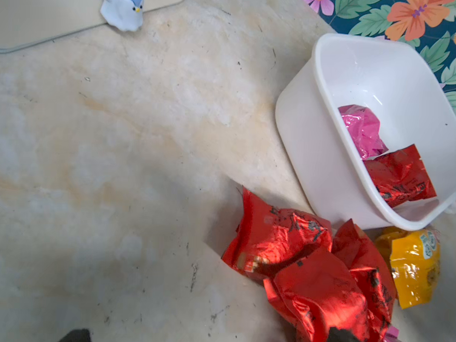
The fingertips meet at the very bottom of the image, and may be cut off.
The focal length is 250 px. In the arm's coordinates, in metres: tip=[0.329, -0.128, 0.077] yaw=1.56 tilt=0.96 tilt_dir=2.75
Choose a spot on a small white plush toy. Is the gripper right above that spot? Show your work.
Small white plush toy: pixel (121, 10)
Going straight down, the gripper lands at: (162, 330)
Error right in the image ≈ -0.053 m
Error up in the image ≈ 0.181 m
Image right, in the arm's axes = (cos(yaw), sin(yaw)) = (cos(1.56), sin(1.56)) = (0.011, 1.000)
Image up, in the arm's axes = (-sin(yaw), cos(yaw)) = (-1.000, 0.011)
Move = error right × image right + error up × image up = -0.053 × (0.011, 1.000) + 0.181 × (-1.000, 0.011) = (-0.182, -0.051) m
Goal = tip + move = (0.329, -0.128) + (-0.182, -0.051) = (0.147, -0.179) m
Distance to move = √((-0.182)² + (-0.051)²) = 0.189 m
Lined up (within 0.02 m)? 0.189 ≥ 0.02, so no
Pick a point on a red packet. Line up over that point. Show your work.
Red packet: pixel (398, 172)
Going straight down, the gripper lands at: (162, 330)
Error right in the image ≈ 0.208 m
Error up in the image ≈ 0.125 m
Image right, in the arm's axes = (cos(yaw), sin(yaw)) = (cos(1.56), sin(1.56)) = (0.011, 1.000)
Image up, in the arm's axes = (-sin(yaw), cos(yaw)) = (-1.000, 0.011)
Move = error right × image right + error up × image up = 0.208 × (0.011, 1.000) + 0.125 × (-1.000, 0.011) = (-0.123, 0.209) m
Goal = tip + move = (0.329, -0.128) + (-0.123, 0.209) = (0.206, 0.081) m
Distance to move = √((-0.123)² + 0.209²) = 0.243 m
Lined up to begin with (within 0.02 m)? 0.243 ≥ 0.02, so no
